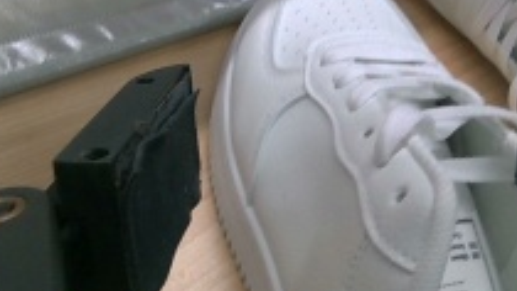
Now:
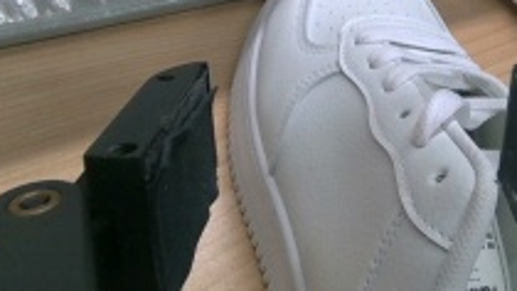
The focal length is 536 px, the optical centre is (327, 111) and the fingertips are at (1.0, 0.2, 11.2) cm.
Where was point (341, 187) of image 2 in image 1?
[312, 213]
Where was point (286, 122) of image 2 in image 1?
[259, 150]
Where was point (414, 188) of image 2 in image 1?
[377, 210]
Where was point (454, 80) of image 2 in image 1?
[423, 90]
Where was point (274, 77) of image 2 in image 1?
[246, 106]
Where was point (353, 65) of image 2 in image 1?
[318, 87]
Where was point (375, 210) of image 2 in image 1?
[342, 235]
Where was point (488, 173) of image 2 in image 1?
[445, 190]
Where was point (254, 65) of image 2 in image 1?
[228, 94]
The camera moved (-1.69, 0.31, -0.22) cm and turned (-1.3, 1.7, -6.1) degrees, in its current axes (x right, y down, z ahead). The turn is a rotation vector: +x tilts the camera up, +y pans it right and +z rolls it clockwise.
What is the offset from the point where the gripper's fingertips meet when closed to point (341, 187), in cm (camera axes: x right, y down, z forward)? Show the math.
Same point in image 1: (312, 213)
Lens distortion: small
With the camera's turn undone = (312, 213) rotated by (1.3, -1.7, 6.1) degrees = (286, 198)
Disparity in x = 286 - 341 = -55 px
Pixels from centre = 286 - 327 = -41 px
Depth = (focal length * move right - pixels from centre * move ahead) / disparity = (536 * (-1.69) - (-41) * (-0.22)) / (-55) = (-905.84 - 9.02) / (-55) = -914.86 / (-55) = 16.6 cm
Right of the camera = (x - centre x) * depth / focal length = (341 - 327) * 16.6 / 536 = 0.4 cm
Down from the camera = (y - centre y) * depth / focal length = (187 - 111) * 16.6 / 536 = 2.4 cm
From the fingertips = (right, down, depth) - fingertips = (0.4, 2.4, 16.6) - (1.0, 0.2, 11.2) = (-0.6, 2.2, 5.4) cm
Would the fingertips close on that exact spot? no
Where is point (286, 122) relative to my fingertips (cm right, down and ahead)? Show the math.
Same point in image 1: (259, 150)
Lens distortion: small
With the camera's turn undone = (259, 150) rotated by (1.3, -1.7, 6.1) degrees = (240, 130)
Disparity in x = 240 - 286 = -46 px
Pixels from centre = 240 - 327 = -87 px
Depth = (focal length * move right - pixels from centre * move ahead) / disparity = (536 * (-1.69) - (-87) * (-0.22)) / (-46) = (-905.84 - 19.14) / (-46) = -924.98 / (-46) = 20.1 cm
Right of the camera = (x - centre x) * depth / focal length = (286 - 327) * 20.1 / 536 = -1.5 cm
Down from the camera = (y - centre y) * depth / focal length = (122 - 111) * 20.1 / 536 = 0.4 cm
From the fingertips = (right, down, depth) - fingertips = (-1.5, 0.4, 20.1) - (1.0, 0.2, 11.2) = (-2.5, 0.2, 8.9) cm
Would the fingertips close on that exact spot? no
